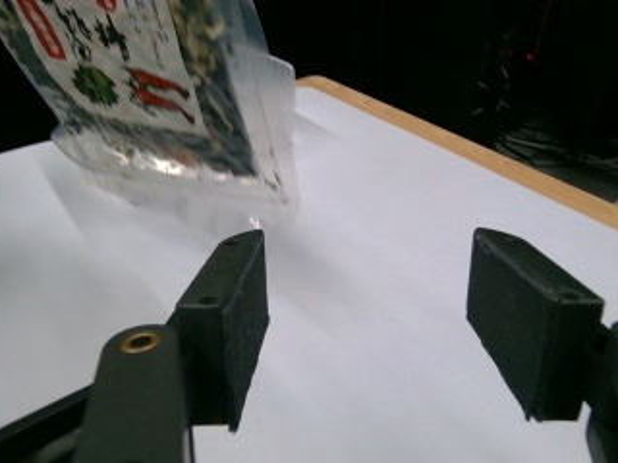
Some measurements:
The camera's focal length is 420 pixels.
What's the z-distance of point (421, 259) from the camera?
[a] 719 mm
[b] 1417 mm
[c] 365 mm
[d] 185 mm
c
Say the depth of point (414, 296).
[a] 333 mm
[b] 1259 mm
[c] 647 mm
a
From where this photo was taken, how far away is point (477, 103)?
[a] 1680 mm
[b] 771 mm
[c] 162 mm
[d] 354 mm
a
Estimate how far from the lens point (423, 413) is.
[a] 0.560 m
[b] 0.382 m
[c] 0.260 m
c
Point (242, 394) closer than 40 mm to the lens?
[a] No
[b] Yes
a
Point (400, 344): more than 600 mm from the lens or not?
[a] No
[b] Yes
a
